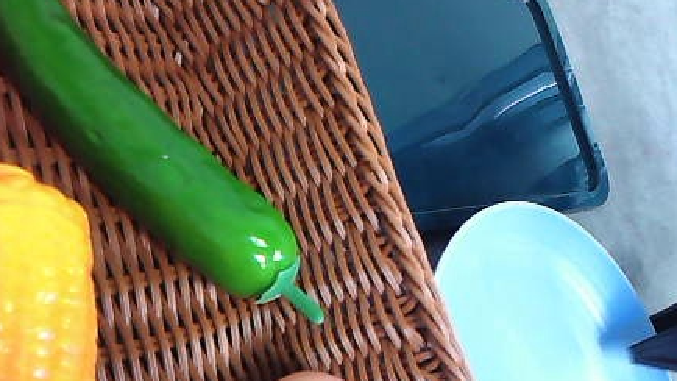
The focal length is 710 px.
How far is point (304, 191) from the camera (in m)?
0.26
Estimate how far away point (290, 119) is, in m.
0.26
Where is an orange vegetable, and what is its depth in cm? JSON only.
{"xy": [8, 345], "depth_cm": 16.0}
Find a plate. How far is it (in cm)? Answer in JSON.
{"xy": [546, 311], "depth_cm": 40.7}
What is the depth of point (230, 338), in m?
0.25
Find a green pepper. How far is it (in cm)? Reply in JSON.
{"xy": [164, 178], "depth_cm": 22.4}
